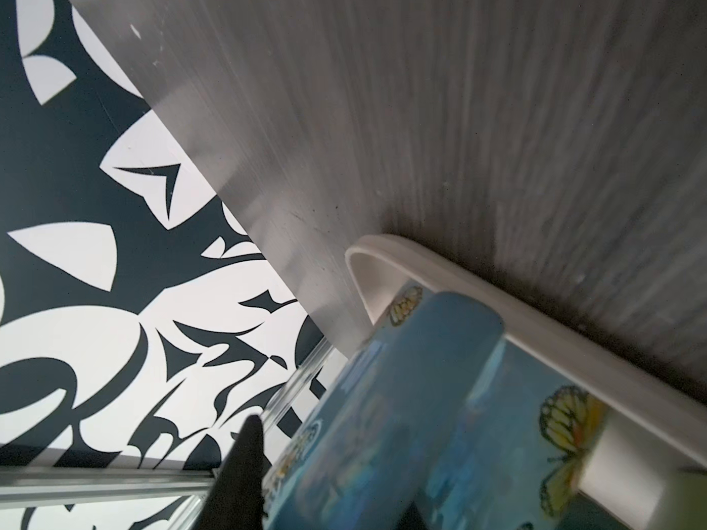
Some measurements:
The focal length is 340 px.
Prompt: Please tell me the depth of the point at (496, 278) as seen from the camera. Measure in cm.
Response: 11.3cm.

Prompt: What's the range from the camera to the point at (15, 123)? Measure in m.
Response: 0.251m.

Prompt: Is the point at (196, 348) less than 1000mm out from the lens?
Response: Yes.

